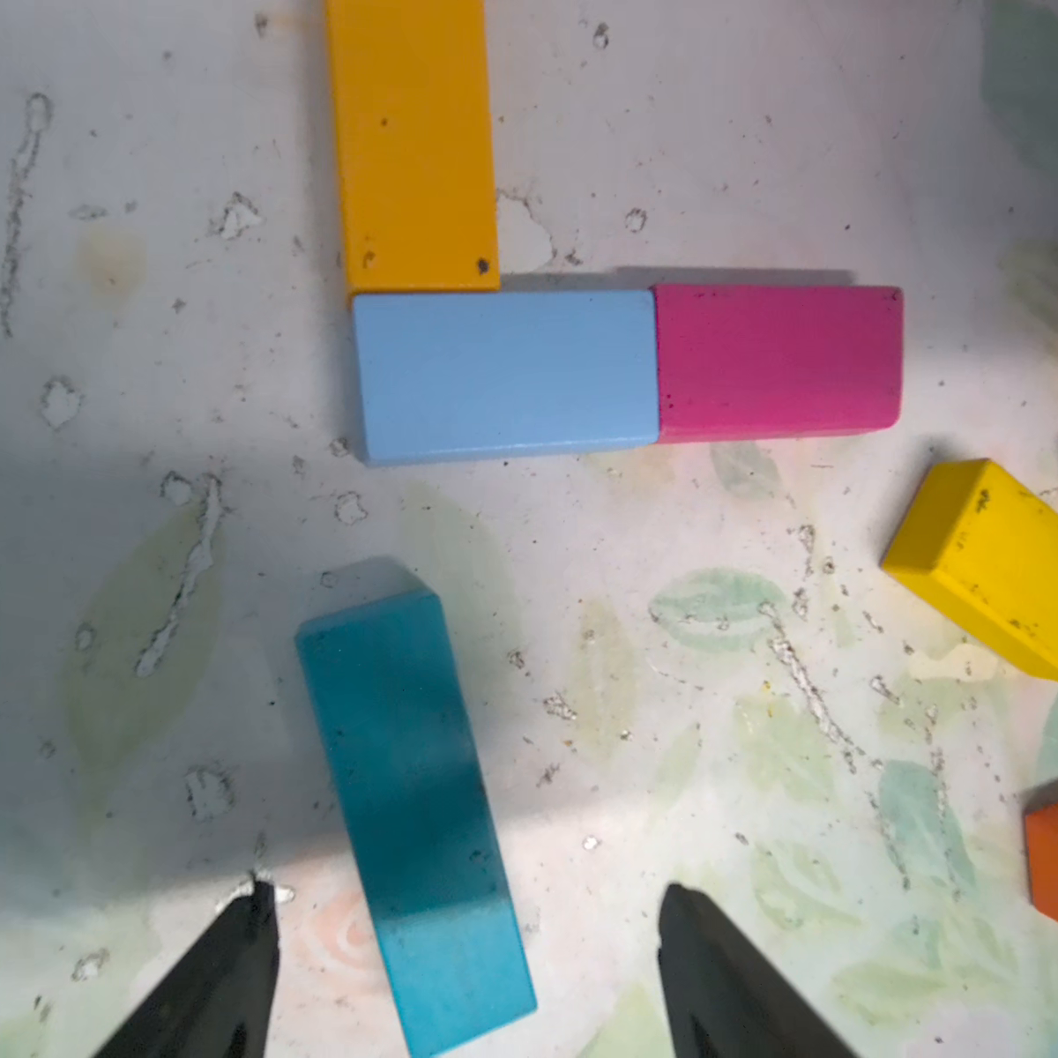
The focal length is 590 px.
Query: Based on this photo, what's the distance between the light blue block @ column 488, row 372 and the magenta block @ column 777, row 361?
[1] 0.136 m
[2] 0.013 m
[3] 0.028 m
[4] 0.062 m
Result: [4]
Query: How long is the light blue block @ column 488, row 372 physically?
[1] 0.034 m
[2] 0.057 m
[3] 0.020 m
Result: [2]
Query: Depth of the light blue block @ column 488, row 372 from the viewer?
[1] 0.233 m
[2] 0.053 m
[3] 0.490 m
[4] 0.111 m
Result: [4]
